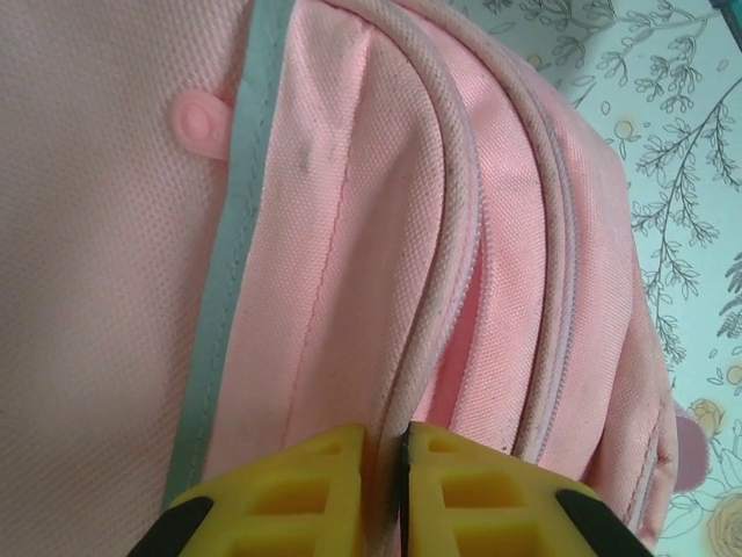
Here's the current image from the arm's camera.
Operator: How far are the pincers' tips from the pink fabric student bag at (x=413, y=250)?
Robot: approx 1.7 in
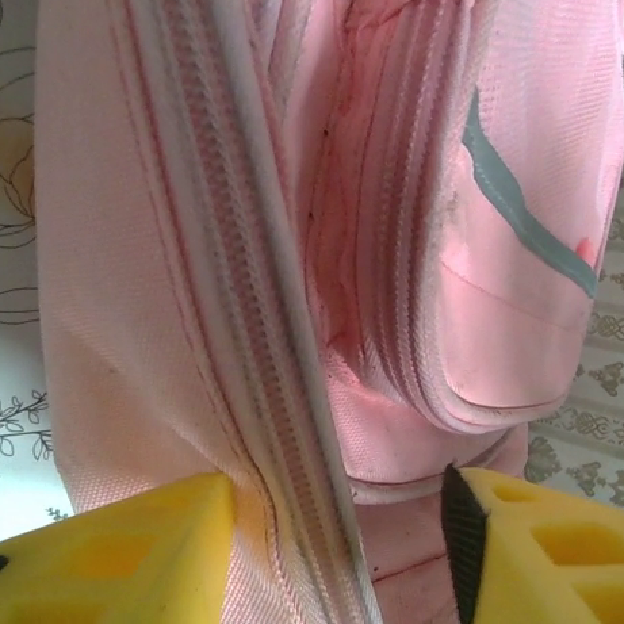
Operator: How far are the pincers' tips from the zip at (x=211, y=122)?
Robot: approx 2.6 in
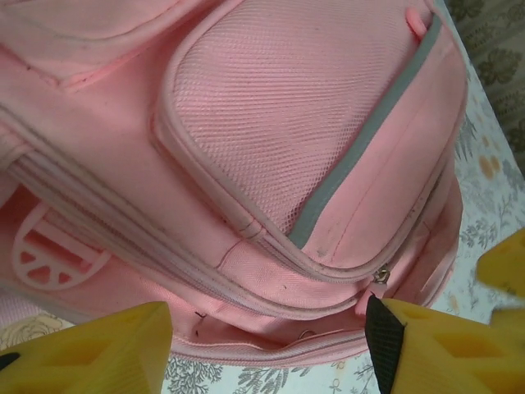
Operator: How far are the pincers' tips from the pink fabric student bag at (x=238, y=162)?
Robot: approx 2.5 in
